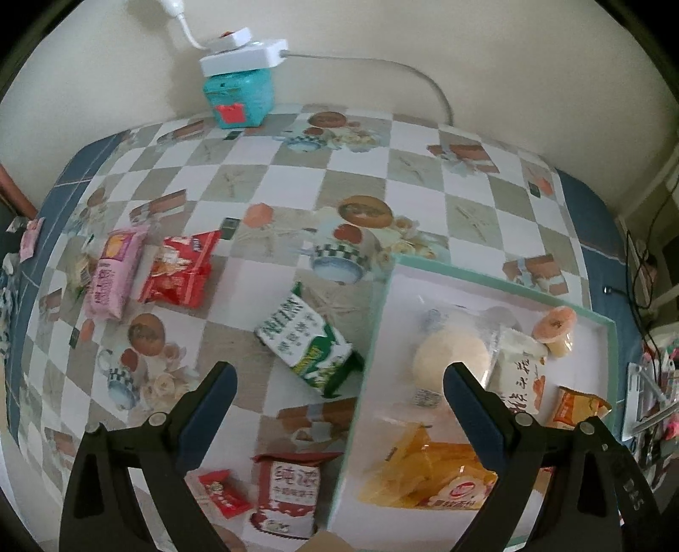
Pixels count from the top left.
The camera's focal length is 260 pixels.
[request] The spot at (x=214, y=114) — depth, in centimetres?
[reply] 27.4 cm.
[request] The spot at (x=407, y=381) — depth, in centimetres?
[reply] 18.2 cm.
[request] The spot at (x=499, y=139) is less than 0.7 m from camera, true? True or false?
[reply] True.
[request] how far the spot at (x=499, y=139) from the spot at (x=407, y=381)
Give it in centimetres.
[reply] 38.5 cm.
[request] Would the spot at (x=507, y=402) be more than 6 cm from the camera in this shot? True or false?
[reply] True.
